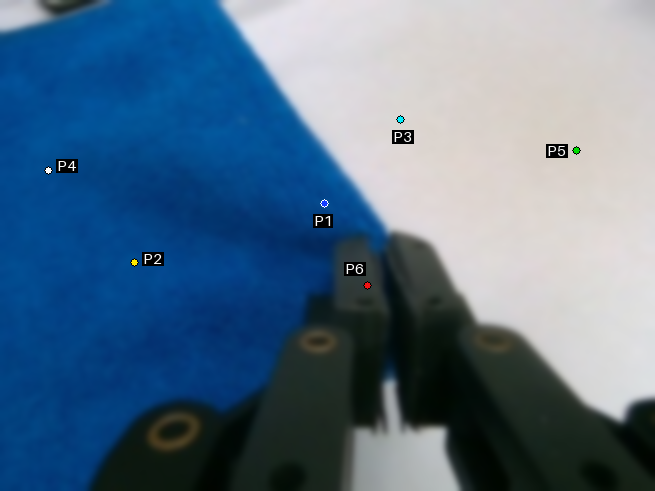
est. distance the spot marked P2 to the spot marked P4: 1.9 inches
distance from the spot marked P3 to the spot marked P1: 3.3 inches
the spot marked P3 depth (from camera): 7.6 inches
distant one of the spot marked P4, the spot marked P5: The spot marked P5
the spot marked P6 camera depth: 3.4 inches
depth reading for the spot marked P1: 5.1 inches
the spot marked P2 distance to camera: 5.2 inches
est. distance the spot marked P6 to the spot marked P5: 6.7 inches
